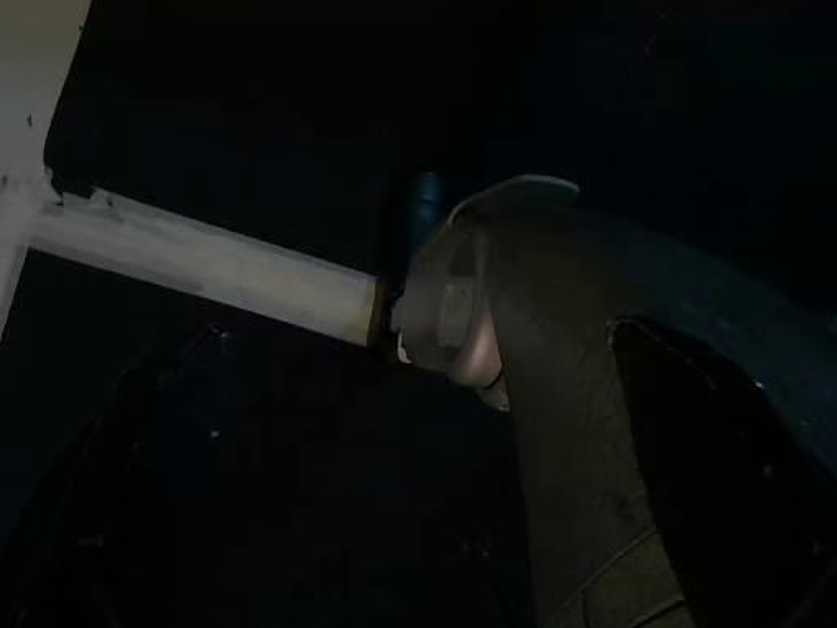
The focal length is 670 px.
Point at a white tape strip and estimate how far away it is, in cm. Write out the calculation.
Position in the image: (203, 260)
Edges: (39, 211), (378, 311)
Size in pixels = sqrt((378 - 39)^2 + (311 - 211)^2) = 353 px
Real size ≈ 32.9 cm
Distance = focal length * real size / size in pixels = 670 * 32.9 / 353 = 62.4 cm
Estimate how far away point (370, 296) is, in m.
0.658
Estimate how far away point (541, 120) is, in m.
0.653
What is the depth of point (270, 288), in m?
0.645
